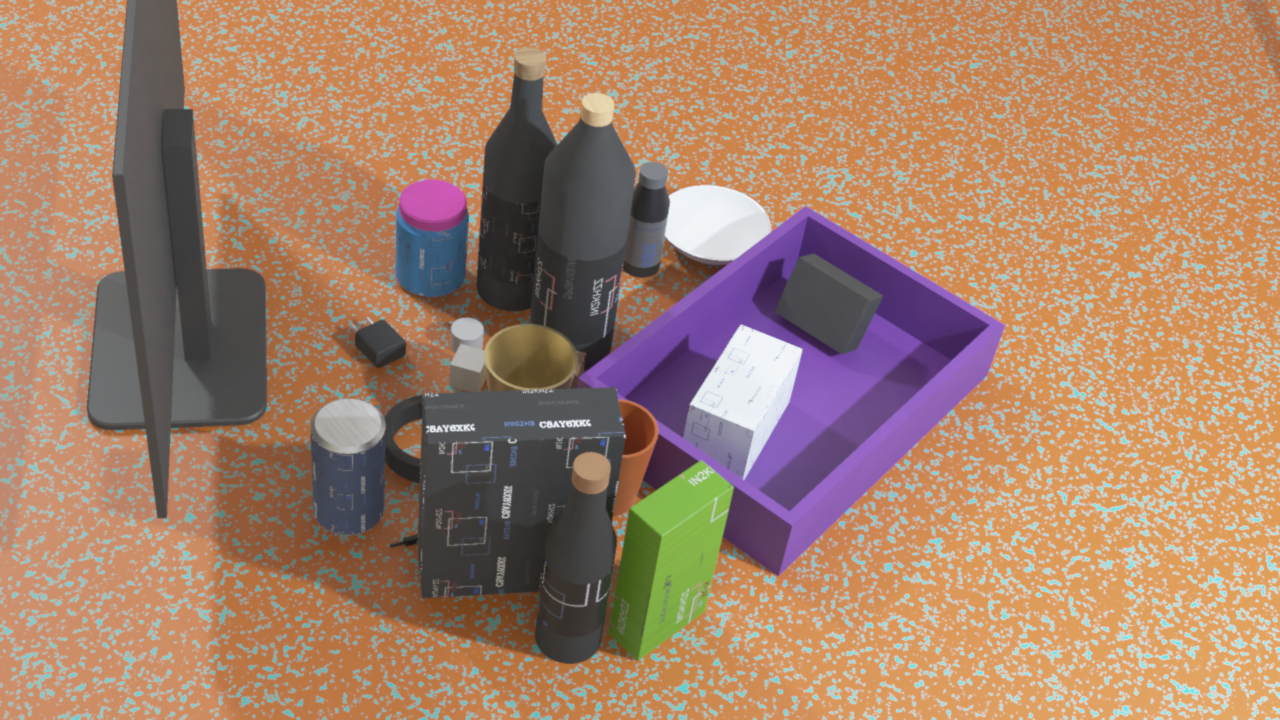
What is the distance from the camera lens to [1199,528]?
1724 millimetres

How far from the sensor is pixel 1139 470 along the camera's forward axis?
1771mm

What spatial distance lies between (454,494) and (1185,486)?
2.549 feet

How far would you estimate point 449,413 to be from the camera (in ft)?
4.706

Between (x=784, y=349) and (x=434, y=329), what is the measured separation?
369 millimetres

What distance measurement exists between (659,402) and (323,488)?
1.229 ft

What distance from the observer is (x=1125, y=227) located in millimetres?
2054

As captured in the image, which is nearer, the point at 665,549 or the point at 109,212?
the point at 665,549

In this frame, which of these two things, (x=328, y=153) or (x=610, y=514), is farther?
(x=328, y=153)

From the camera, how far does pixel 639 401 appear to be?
1.756 metres

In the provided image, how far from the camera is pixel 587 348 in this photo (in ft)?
5.773

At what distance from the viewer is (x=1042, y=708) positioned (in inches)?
60.92

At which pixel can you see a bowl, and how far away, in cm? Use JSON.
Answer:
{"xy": [714, 223], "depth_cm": 196.7}

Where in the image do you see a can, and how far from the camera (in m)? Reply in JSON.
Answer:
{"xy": [348, 466], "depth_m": 1.524}

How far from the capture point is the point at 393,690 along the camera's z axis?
148.4cm

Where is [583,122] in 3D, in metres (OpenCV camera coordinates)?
(-0.052, -0.220, 1.596)

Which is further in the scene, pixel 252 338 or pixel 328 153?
pixel 328 153

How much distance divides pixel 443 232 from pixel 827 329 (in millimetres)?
416

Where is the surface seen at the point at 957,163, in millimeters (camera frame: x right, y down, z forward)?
(388, -240, 2105)
